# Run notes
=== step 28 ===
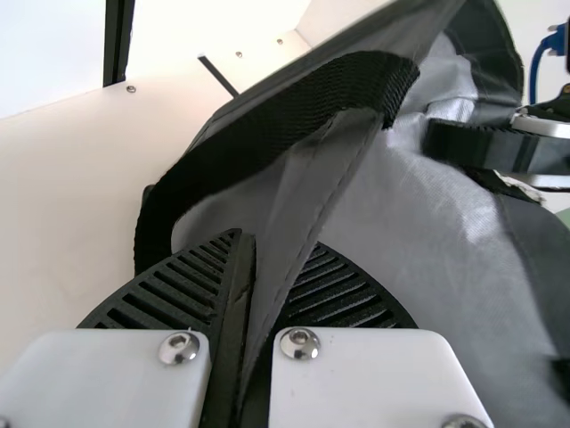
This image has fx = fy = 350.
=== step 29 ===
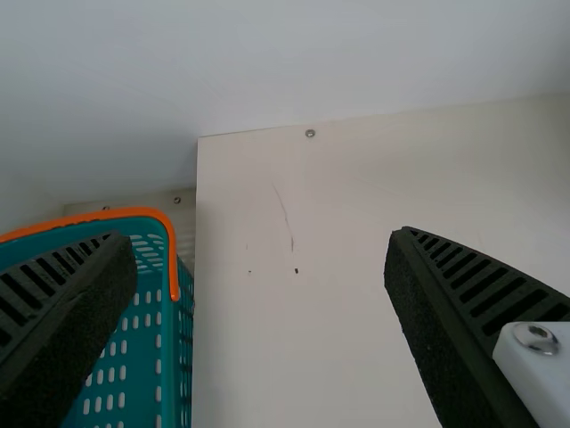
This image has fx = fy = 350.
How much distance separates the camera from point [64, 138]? 505 millimetres
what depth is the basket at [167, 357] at 334 millimetres
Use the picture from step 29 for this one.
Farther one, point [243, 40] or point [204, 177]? point [204, 177]
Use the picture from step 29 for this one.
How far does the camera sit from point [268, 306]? 415 millimetres
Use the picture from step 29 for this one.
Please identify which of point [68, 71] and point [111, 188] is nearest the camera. point [68, 71]
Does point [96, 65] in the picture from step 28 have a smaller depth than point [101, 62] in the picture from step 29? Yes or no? no
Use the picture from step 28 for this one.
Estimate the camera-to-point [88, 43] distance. 442 millimetres
